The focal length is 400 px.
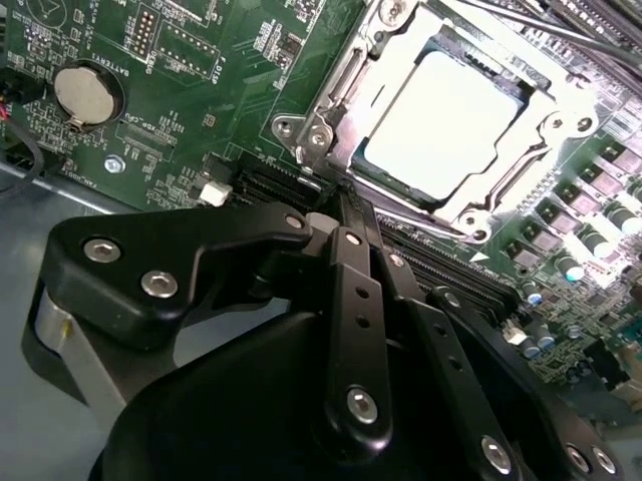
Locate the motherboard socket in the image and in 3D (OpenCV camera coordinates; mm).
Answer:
(331,96), at (4, -48, 137)

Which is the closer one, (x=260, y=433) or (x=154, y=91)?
(x=260, y=433)

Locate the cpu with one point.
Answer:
[441,119]

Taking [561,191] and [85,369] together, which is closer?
[85,369]

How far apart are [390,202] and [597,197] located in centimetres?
8.4

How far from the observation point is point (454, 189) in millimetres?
155

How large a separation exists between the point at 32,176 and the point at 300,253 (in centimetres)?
10.6

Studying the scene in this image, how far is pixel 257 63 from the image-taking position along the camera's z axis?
0.449ft

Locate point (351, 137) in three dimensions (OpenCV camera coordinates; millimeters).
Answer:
(11, -36, 143)

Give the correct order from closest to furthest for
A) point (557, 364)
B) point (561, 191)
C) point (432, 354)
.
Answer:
point (432, 354), point (561, 191), point (557, 364)

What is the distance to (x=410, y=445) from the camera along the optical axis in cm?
7.0

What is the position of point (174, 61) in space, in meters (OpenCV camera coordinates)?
(-0.051, -0.061, 0.137)

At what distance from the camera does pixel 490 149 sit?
5.72 inches

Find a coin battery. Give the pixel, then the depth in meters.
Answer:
(87,91), 0.138 meters

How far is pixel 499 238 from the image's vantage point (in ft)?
0.574

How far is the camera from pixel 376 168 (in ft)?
0.501

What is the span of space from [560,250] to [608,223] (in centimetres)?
2.1

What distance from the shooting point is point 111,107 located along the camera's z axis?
0.462ft

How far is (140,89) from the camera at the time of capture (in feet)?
0.468

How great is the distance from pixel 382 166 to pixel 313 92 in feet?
0.120
